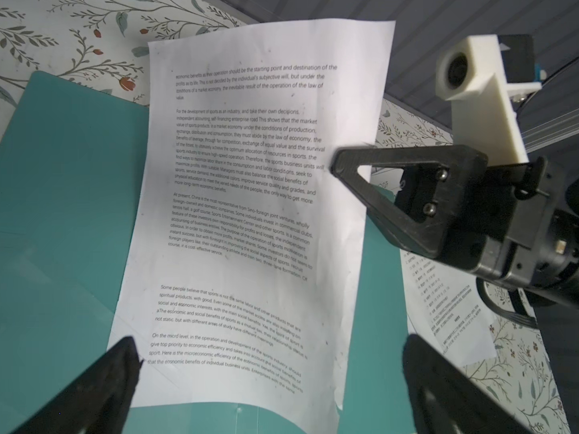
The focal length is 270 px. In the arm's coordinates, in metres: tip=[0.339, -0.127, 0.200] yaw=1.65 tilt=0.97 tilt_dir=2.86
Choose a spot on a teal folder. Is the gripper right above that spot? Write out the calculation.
Teal folder: at (11, 329)
Where the gripper would land: (173, 337)
Error right in the image ≈ -0.115 m
Error up in the image ≈ 0.007 m
Image right, in the arm's axes = (cos(yaw), sin(yaw)) = (cos(1.65), sin(1.65)) = (-0.079, 0.997)
Image up, in the arm's axes = (-sin(yaw), cos(yaw)) = (-0.997, -0.079)
Move = error right × image right + error up × image up = -0.115 × (-0.079, 0.997) + 0.007 × (-0.997, -0.079) = (0.002, -0.115) m
Goal = tip + move = (0.339, -0.127) + (0.002, -0.115) = (0.341, -0.242) m
Length of the move = √(0.002² + (-0.115)²) = 0.115 m
Lined up (within 0.02 m)? 0.115 ≥ 0.02, so no
